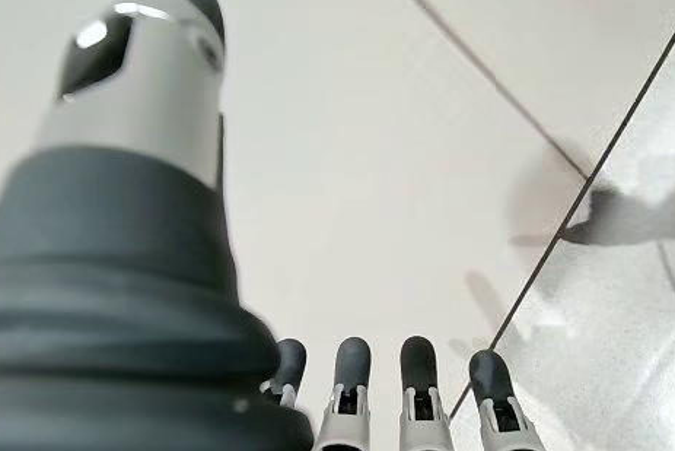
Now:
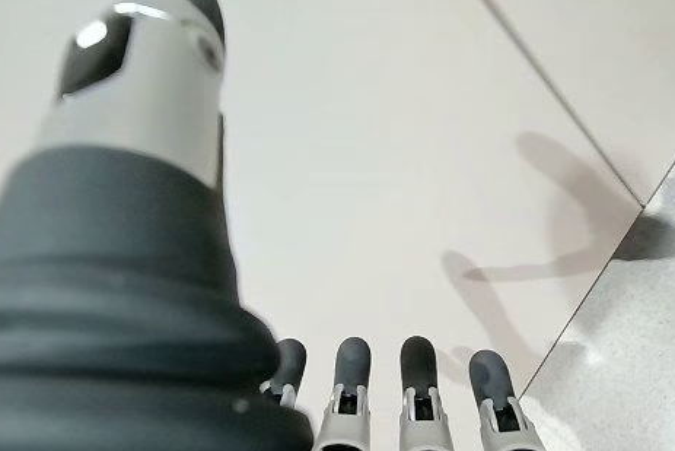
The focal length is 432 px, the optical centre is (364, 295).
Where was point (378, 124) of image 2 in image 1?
[316, 99]
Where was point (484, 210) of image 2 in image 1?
[429, 182]
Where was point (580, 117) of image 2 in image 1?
[515, 93]
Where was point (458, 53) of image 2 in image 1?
[387, 31]
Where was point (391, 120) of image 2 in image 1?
[328, 94]
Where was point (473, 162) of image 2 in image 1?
[413, 135]
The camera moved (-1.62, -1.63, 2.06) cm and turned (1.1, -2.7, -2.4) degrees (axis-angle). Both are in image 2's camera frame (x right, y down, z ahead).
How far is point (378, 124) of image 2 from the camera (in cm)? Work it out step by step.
Match in image 1: (316, 99)
Lens distortion: small
Without the rotation = (316, 99) rotated by (-1.1, 2.7, 2.4) degrees = (345, 108)
Parallax in x = 345 - 378 = -33 px
Pixels from centre = 345 - 364 = -19 px
Depth = (focal length * move right - pixels from centre * move ahead) / parallax = (432 * (-1.62) - (-19) * 2.06) / (-33) = (-699.84 - (-39.14)) / (-33) = -660.7 / (-33) = 20.0 cm
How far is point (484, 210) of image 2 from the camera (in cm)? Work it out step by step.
Match in image 1: (429, 182)
Lens distortion: small
Without the rotation = (429, 182) rotated by (-1.1, 2.7, 2.4) degrees = (454, 193)
Parallax in x = 454 - 484 = -30 px
Pixels from centre = 454 - 364 = 90 px
Depth = (focal length * move right - pixels from centre * move ahead) / parallax = (432 * (-1.62) - 90 * 2.06) / (-30) = (-699.84 - 185.4) / (-30) = -885.24 / (-30) = 29.5 cm
